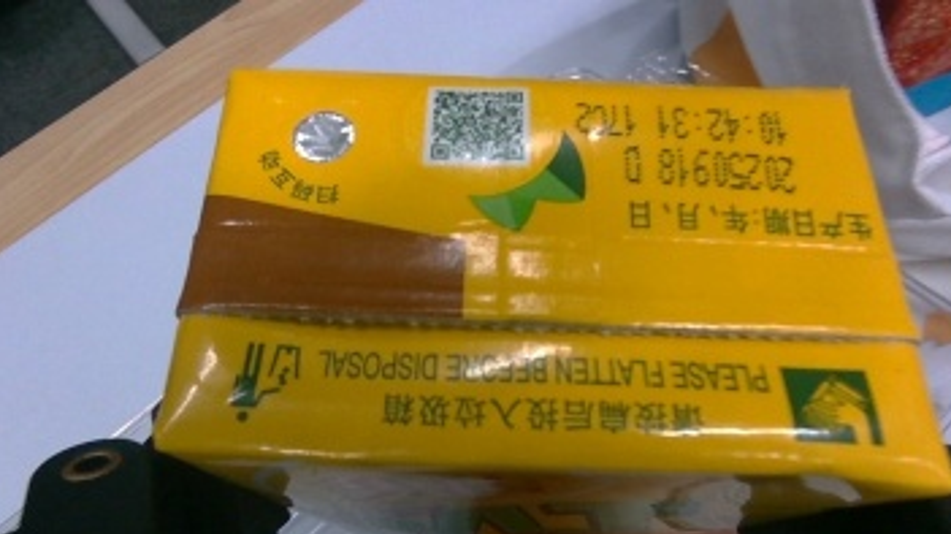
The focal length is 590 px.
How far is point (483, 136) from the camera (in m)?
0.074
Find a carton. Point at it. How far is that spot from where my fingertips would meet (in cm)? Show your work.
Where the fingertips would meet: at (488, 364), depth ≈ 11.4 cm
Carton: at (543, 296), depth ≈ 6.7 cm
Ahead = object depth - fingertip depth = 6.7 - 11.4 = -4.7 cm
Right of the fingertips ≈ 0.2 cm
Down from the fingertips ≈ -1.1 cm
Total distance = √(ahead² + right² + down²) = √((-4.7)² + 0.2² + (-1.1)²) = 4.8 cm
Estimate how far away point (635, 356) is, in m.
0.064
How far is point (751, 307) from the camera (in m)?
0.066
